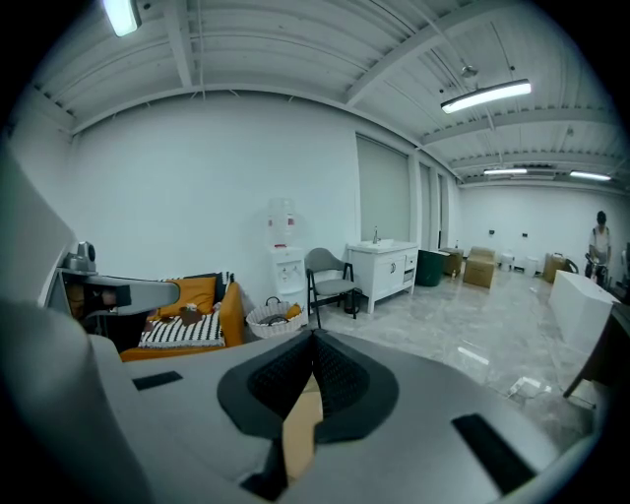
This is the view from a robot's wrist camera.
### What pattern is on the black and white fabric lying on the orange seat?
Stripes

### The spot at pixel (339, 222) is it farther from camera than the spot at pixel (258, 206)? True or false?
True

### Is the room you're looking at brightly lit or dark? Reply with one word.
Bright

### Find the distance between the sofa seen at (232, 317) and the camera.
That's 0.90 m.

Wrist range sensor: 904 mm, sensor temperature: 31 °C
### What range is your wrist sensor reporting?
904 mm

### Determine the distance from the spot at pixel (350, 306) to the sofa seen at (232, 317).
approx 1.39 m

### The spot at pixel (197, 148) — depth?
Roughly 1.05 m.

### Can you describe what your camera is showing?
A fisheye view past a grey gripper with black fingers shows a large white room with an orange sofa, a water dispenser, a grey chair, a white sink cabinet, cardboard boxes and a person in the background.

